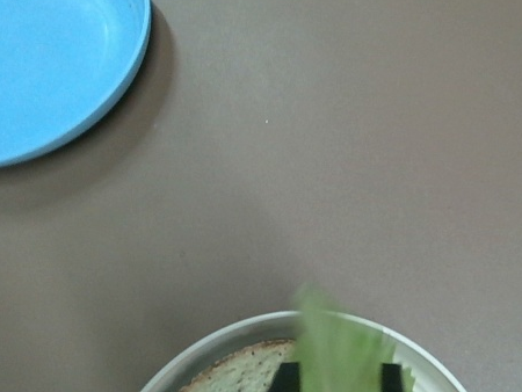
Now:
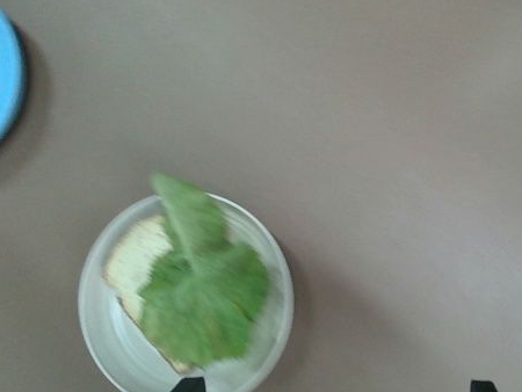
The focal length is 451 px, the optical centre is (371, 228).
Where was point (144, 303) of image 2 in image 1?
out of view
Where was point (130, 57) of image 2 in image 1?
[302, 82]
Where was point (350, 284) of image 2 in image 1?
out of view
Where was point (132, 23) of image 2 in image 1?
[319, 40]
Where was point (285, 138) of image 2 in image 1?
[521, 265]
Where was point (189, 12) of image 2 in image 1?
[405, 47]
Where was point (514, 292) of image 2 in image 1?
out of view
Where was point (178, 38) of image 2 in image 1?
[380, 76]
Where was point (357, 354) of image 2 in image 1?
out of view
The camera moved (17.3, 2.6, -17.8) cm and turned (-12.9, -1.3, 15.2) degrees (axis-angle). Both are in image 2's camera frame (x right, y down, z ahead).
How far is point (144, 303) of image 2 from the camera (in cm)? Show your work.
In image 1: out of view, so can't triangulate
Depth ≈ 39.8 cm
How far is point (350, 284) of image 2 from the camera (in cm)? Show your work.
In image 1: out of view, so can't triangulate
Depth ≈ 42.2 cm
